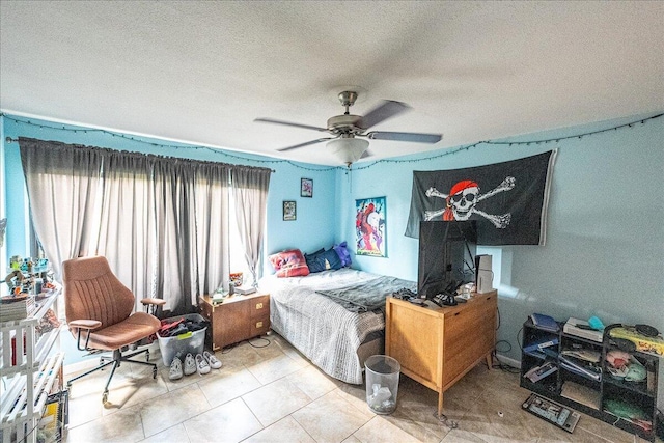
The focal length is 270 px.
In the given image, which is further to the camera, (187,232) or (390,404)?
(187,232)

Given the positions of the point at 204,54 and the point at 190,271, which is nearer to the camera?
the point at 204,54

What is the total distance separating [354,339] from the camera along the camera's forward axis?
2.22 meters

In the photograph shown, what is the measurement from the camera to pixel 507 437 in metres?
1.83

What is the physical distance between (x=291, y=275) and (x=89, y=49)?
2.88 meters

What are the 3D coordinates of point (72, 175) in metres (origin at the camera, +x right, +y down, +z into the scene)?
(-2.35, -0.41, 2.43)

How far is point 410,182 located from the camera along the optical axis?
11.6ft

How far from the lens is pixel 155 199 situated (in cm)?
286

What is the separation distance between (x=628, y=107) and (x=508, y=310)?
6.29 feet

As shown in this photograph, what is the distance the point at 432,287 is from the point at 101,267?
2.98 meters

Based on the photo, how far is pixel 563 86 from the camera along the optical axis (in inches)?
64.0

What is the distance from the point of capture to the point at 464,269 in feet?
8.04

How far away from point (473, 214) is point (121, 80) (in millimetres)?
3148

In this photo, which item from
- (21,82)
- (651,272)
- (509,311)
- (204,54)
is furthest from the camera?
(509,311)

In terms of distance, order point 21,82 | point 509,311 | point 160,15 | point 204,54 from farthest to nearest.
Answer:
1. point 509,311
2. point 21,82
3. point 204,54
4. point 160,15

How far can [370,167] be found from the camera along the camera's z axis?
13.4 ft

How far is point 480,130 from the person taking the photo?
2486 mm

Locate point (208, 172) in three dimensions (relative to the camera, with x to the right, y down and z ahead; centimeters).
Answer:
(-146, -58, 317)

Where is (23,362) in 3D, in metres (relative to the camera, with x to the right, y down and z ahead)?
(-1.72, 0.79, 1.50)

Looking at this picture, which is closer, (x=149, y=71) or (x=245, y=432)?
(x=149, y=71)

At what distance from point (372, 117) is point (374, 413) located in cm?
227

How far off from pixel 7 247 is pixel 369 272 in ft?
12.4

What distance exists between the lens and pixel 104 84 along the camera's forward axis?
163 cm
